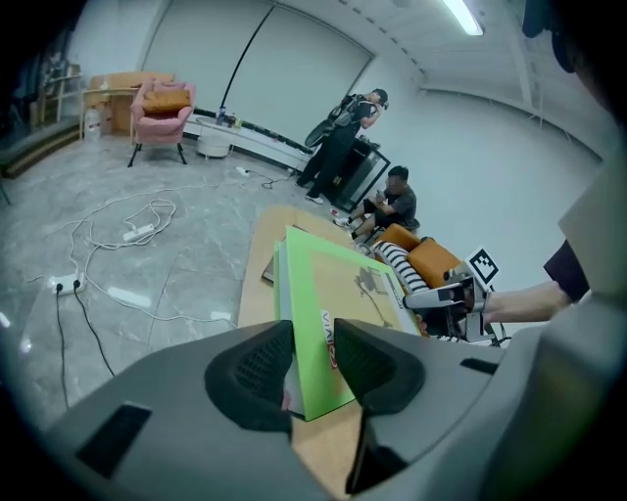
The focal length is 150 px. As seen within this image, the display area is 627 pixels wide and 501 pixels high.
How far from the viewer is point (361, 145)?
2.024m

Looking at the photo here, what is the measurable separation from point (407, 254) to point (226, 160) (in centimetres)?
255.5

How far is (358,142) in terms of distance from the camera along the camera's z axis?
6.688 ft

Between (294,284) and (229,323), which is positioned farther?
(229,323)

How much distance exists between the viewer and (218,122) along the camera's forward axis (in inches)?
62.51

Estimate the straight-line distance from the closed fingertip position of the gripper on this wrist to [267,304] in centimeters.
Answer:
25.9

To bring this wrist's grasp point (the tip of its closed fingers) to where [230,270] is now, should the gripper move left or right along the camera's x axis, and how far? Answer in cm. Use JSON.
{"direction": "left", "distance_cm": 51.2}

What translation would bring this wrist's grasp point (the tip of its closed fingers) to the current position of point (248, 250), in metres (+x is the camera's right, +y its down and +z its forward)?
(-0.467, -0.028, 0.906)

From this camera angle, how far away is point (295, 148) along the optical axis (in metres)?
2.456

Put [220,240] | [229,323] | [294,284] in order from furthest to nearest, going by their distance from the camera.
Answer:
[220,240], [229,323], [294,284]

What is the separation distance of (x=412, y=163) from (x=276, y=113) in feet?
8.089

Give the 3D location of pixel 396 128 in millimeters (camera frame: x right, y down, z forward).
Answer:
(1625, -2287, 2191)

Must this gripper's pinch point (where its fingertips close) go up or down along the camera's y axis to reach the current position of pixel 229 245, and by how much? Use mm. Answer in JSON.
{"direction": "up", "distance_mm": 63}

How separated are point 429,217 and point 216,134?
127.21 inches

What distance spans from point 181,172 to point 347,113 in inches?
79.73

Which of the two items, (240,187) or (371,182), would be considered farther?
(371,182)

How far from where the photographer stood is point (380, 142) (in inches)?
93.59

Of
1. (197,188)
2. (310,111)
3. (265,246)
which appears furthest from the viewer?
(310,111)

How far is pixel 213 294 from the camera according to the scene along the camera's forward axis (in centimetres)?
69.7

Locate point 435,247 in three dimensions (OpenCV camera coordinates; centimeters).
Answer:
(120.2, 0.6, 120.5)

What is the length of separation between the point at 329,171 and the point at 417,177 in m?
1.368

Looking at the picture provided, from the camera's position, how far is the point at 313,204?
81.97 inches

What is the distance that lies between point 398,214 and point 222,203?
1793mm

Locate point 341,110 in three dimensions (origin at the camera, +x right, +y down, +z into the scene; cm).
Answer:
(37.4, -175.5, 148.4)

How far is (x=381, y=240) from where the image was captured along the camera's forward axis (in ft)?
4.698

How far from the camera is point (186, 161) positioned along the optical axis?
51.66 inches

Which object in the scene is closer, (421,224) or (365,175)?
(421,224)
